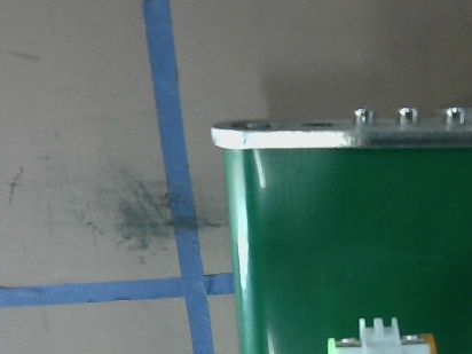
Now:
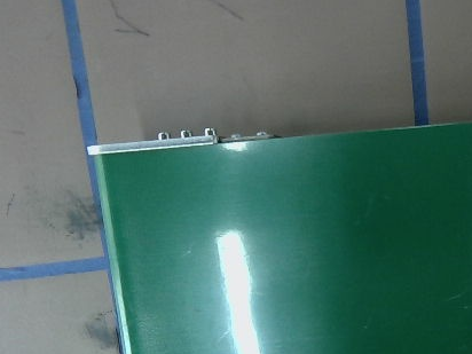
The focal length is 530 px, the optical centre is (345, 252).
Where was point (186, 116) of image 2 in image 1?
[344, 52]
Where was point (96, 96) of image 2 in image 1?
out of view
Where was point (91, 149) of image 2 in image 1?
[224, 135]
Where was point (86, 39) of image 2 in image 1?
out of view
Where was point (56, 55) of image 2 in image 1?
out of view
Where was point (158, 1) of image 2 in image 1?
out of view
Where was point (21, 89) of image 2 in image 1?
out of view
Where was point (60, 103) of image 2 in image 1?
[108, 6]
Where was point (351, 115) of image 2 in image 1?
out of view
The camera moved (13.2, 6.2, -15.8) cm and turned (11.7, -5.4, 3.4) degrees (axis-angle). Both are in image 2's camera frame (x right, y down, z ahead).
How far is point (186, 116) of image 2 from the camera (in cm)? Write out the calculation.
In image 1: (344, 52)
Lens distortion: small
With the camera's turn undone = (344, 52) rotated by (-11.7, 5.4, -3.4) degrees = (385, 167)
Shift in x = 385 - 186 = 199 px
Pixels from centre = 385 - 345 = 40 px
Depth = (focal length * move right - pixels from centre * move ahead) / shift = (530 * 13.2 - 40 * (-15.8)) / 199 = (6996 - (-632)) / 199 = 7628 / 199 = 38.3 cm
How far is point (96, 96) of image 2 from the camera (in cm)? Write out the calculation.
In image 1: out of view, so can't triangulate
Estimated depth ≈ 38.2 cm
